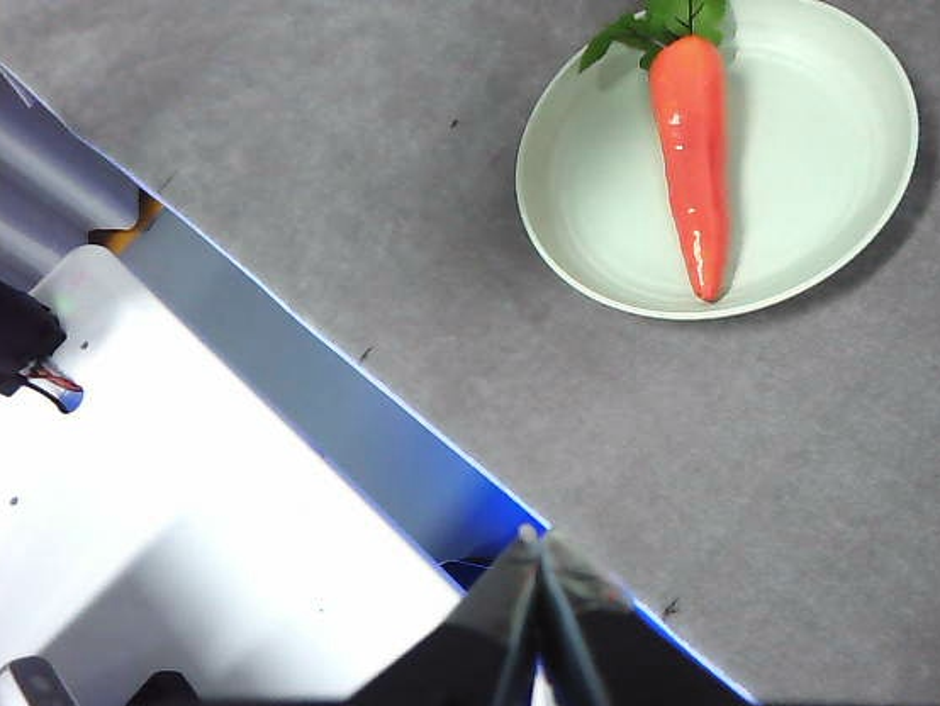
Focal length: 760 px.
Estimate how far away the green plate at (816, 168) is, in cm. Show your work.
True span: about 19.6 cm
Opposite edges: (526, 231), (914, 96)
Span in the image = sqrt((914 - 526)^2 + (231 - 96)^2) = 411 px
Distance = focal length * true span / span in the image = 760 * 19.6 / 411 = 36.2 cm
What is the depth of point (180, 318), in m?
0.494
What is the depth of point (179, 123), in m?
0.539
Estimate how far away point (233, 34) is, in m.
0.556
